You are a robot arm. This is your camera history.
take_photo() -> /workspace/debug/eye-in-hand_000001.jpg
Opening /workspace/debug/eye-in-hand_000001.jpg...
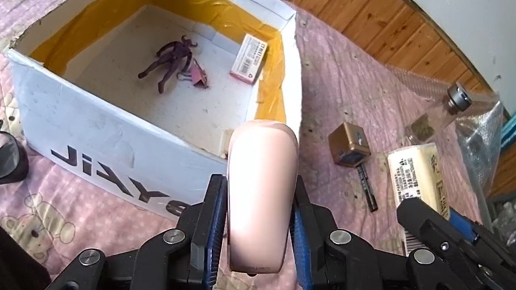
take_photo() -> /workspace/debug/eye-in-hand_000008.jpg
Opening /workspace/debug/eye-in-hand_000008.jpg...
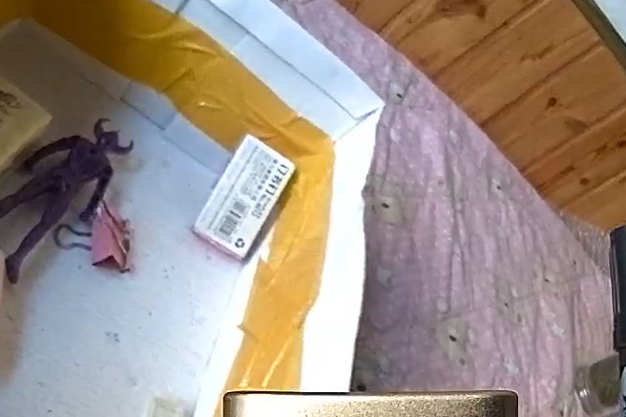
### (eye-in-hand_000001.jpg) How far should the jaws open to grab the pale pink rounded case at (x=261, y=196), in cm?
2.2 cm.

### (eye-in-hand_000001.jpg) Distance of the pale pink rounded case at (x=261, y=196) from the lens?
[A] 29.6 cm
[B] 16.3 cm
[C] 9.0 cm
[C] 9.0 cm

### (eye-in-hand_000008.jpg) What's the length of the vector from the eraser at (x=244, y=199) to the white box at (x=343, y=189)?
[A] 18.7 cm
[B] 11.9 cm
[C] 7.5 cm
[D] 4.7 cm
[C] 7.5 cm

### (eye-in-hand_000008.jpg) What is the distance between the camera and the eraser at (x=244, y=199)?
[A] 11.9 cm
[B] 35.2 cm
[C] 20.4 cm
[B] 35.2 cm

